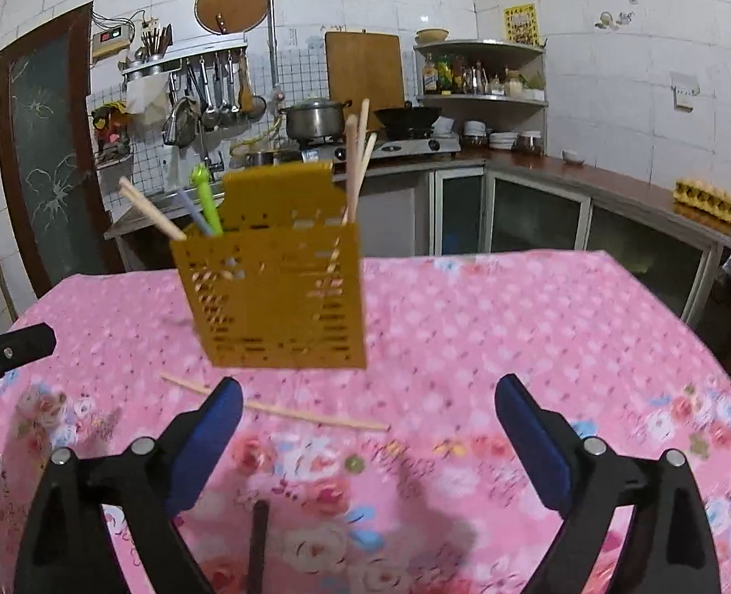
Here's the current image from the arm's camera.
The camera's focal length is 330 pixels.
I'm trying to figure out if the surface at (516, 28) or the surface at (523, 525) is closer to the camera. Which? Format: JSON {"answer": "surface at (523, 525)"}
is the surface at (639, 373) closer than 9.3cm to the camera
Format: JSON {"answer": false}
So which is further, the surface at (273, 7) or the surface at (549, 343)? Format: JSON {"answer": "surface at (273, 7)"}
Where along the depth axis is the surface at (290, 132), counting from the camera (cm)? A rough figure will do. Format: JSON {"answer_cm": 119}
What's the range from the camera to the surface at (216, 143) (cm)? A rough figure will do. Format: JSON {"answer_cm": 128}
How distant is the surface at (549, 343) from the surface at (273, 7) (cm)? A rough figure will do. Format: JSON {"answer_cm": 173}
